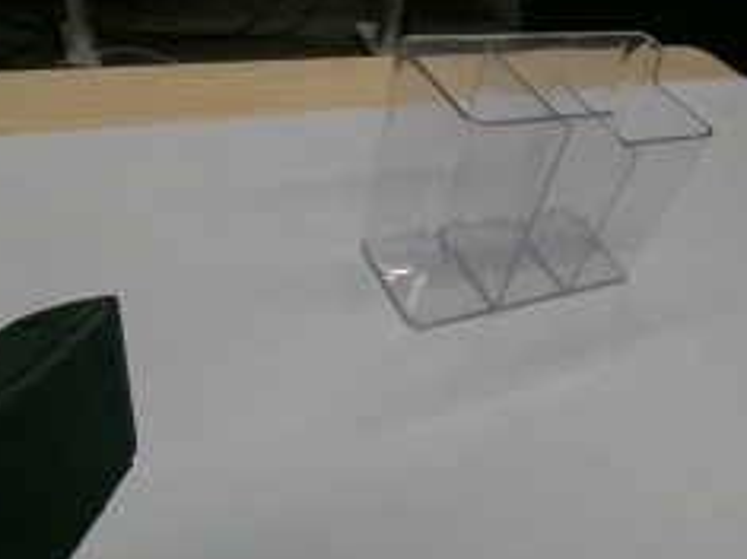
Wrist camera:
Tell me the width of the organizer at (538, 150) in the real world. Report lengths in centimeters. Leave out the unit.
13.5
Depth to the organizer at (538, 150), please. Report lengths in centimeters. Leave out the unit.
25.1
